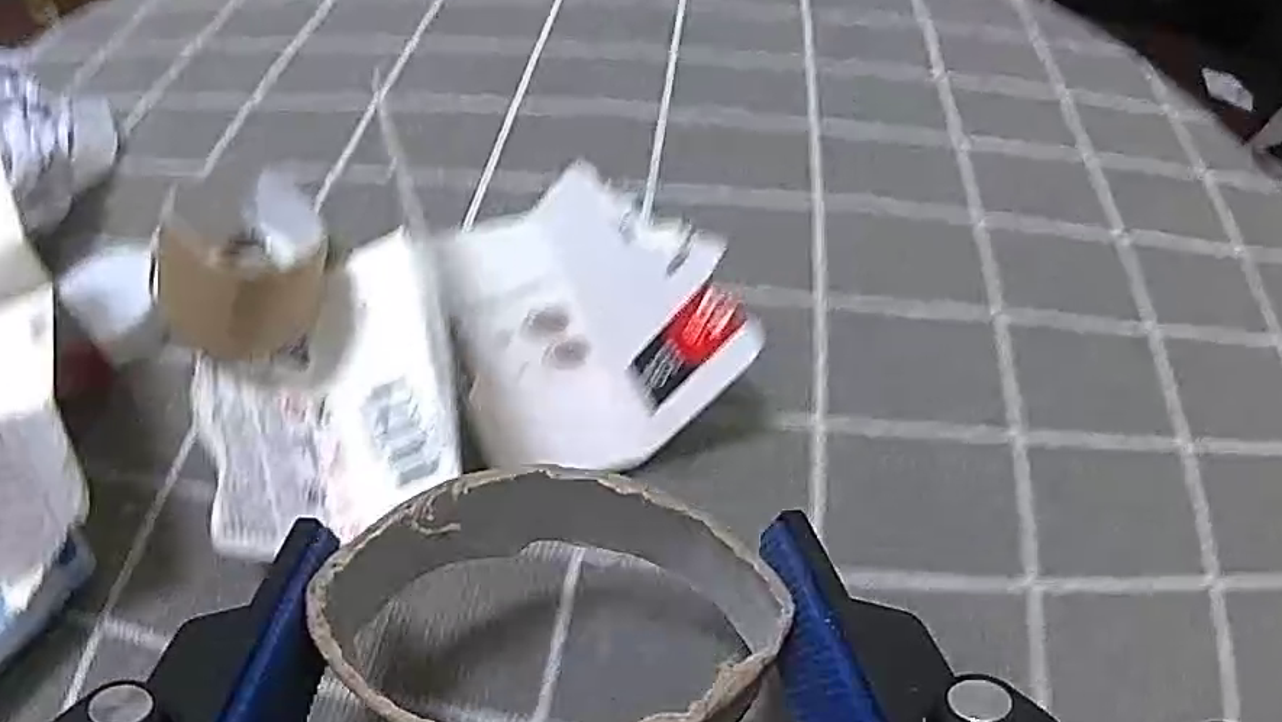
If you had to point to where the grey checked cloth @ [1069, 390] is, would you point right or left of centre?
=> right
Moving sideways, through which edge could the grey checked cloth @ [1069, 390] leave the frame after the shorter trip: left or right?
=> right
